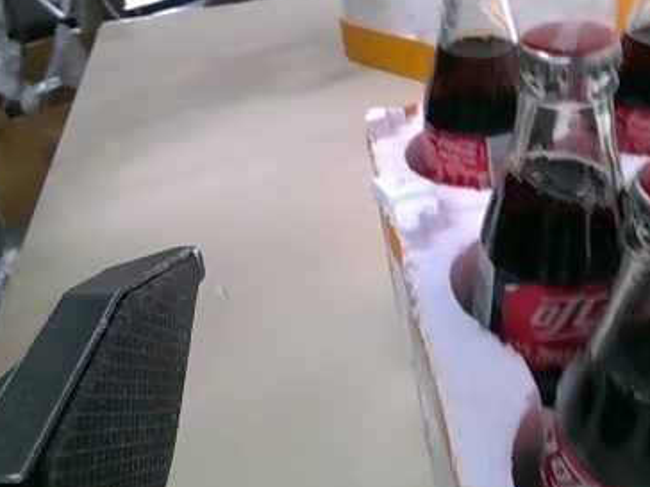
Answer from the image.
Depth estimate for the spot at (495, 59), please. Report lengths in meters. approximately 0.274 m
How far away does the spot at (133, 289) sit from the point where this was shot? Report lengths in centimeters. approximately 8.1 cm
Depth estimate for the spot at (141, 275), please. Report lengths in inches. approximately 3.3 in
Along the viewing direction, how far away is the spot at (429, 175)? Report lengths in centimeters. approximately 30.7 cm
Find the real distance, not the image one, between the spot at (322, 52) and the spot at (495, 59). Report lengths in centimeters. approximately 41.3 cm
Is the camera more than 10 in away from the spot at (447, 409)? no
